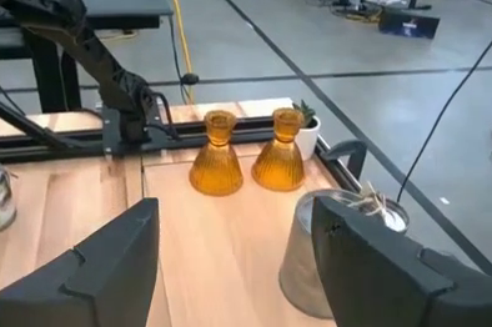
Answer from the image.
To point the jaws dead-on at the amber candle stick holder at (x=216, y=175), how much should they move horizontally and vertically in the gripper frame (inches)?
0.3 inches right / 6.1 inches down.

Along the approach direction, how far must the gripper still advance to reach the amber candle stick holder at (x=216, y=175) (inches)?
Approximately 14.0 inches.

